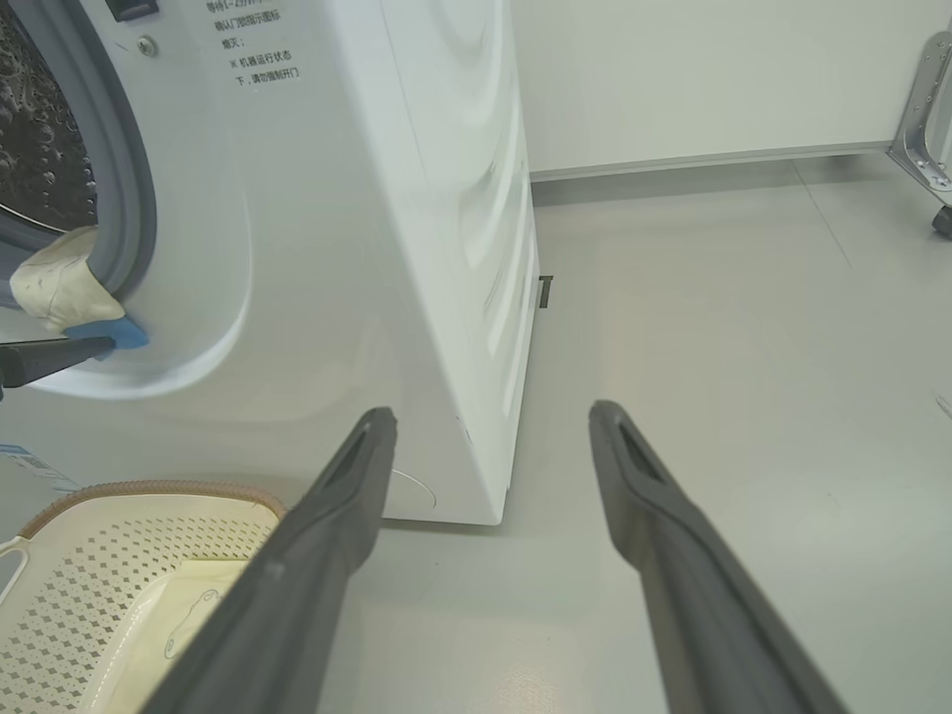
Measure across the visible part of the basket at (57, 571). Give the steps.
Physical size ≈ 14.4 cm
Edges: (19, 533), (128, 642)
Size in the image = √((128 − 19)² + (642 − 533)²) = 154 px
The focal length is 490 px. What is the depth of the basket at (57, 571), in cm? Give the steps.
Depth = focal length × physical size ÷ size in the image = 490 × 14.4 ÷ 154 = 45.8 cm
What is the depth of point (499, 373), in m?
0.45
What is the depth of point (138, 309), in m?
0.34
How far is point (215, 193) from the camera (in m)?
0.26
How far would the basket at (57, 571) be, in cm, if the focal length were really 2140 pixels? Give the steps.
Depth = focal length × physical size ÷ size in the image = 2140 × 14.4 ÷ 154 = 200.1 cm
